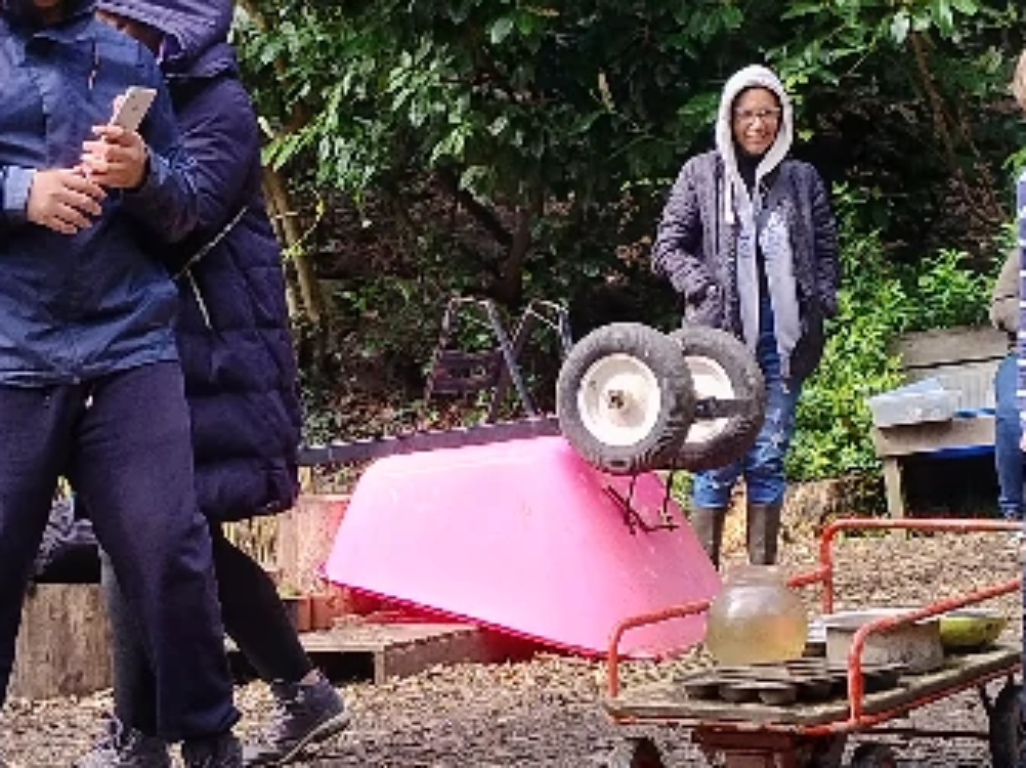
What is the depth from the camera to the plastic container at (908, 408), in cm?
1059.0
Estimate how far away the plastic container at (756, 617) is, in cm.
527.3
